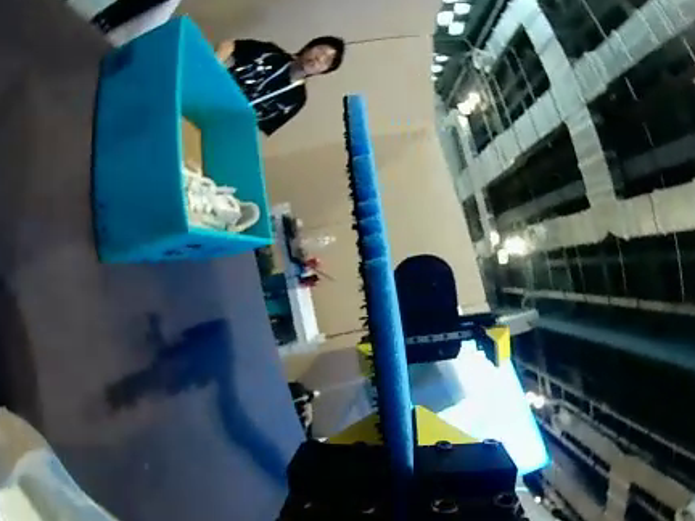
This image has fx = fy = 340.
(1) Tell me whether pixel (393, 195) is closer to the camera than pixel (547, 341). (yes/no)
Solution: yes
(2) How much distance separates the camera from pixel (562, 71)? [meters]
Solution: 3.73 meters.
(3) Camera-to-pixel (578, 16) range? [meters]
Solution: 3.06 meters.
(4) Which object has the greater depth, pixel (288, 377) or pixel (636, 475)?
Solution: Pixel (636, 475) lies farther out.
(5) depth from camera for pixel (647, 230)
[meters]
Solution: 3.06 meters, roughly.
